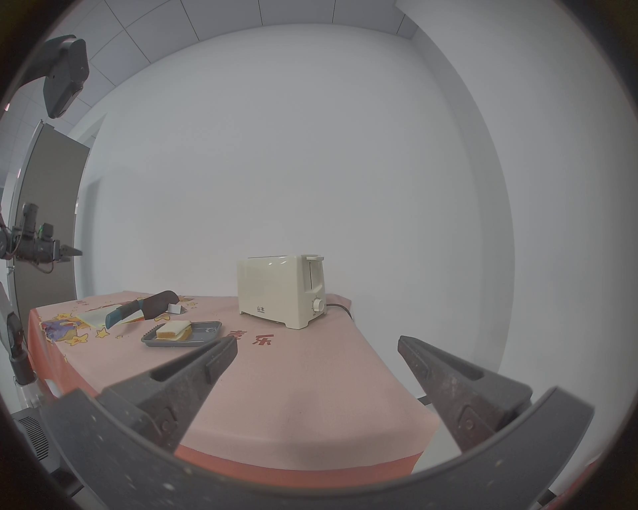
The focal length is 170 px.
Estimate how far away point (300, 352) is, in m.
0.269
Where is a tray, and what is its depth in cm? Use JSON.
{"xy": [204, 332], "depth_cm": 31.4}
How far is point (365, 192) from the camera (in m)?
0.657
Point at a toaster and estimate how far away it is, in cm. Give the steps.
Pixel: (282, 289)
Opposite edges: (279, 256), (282, 323)
Size in the image = √((282 - 279)² + (323 - 256)²) = 67 px
Real size ≈ 15.3 cm
Depth = focal length · real size / size in the image = 170 · 15.3 / 67 = 38.8 cm
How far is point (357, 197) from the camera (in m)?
0.658
